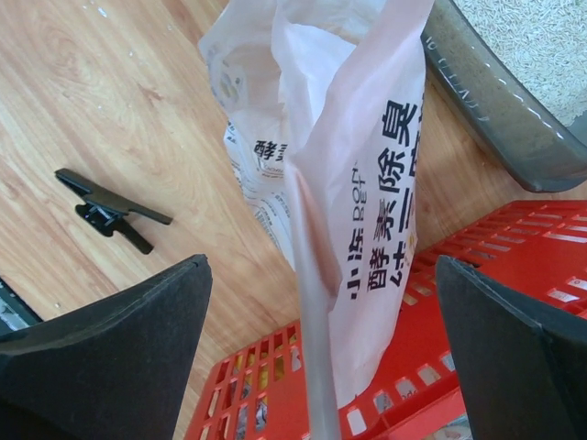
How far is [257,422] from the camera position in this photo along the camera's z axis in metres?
0.28

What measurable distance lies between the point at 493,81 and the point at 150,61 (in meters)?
0.29

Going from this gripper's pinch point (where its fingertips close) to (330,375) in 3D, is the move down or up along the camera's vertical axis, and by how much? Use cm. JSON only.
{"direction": "down", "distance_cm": 3.7}

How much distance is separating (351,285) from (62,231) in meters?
0.31

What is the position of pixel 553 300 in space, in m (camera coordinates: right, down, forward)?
(0.152, 0.047, 0.217)

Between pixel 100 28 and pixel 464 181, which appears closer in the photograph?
pixel 100 28

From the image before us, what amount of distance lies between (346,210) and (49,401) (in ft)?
0.38

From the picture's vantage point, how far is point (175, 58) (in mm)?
359

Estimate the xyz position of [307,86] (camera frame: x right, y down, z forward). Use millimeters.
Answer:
(6, -52, 153)

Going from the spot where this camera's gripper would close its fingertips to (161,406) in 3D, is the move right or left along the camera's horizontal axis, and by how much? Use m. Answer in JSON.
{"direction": "left", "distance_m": 0.041}

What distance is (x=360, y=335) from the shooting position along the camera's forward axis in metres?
0.20

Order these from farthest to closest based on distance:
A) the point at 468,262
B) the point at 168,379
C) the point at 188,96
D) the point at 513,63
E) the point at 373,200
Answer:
the point at 513,63 → the point at 188,96 → the point at 468,262 → the point at 373,200 → the point at 168,379

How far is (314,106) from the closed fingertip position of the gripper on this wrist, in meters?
0.06

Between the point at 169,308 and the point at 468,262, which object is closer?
the point at 169,308

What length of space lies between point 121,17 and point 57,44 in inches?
2.25

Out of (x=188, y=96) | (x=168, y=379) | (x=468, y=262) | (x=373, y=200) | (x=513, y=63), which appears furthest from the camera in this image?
(x=513, y=63)

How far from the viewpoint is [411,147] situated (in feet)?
0.69

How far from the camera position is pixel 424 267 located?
367mm

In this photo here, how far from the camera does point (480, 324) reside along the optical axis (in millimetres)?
103

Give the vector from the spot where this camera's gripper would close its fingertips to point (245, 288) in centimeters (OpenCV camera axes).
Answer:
(-5.4, 5.2, 25.6)

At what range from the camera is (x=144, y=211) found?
0.36 metres

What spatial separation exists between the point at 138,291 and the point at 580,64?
50.0 centimetres

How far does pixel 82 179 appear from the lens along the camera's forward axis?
35.5 centimetres

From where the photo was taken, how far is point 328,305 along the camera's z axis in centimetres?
13.7

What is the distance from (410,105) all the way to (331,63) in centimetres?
6.4

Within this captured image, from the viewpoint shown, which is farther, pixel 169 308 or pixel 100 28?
pixel 100 28

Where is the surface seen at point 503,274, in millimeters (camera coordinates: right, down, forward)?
(155, 40, 276)
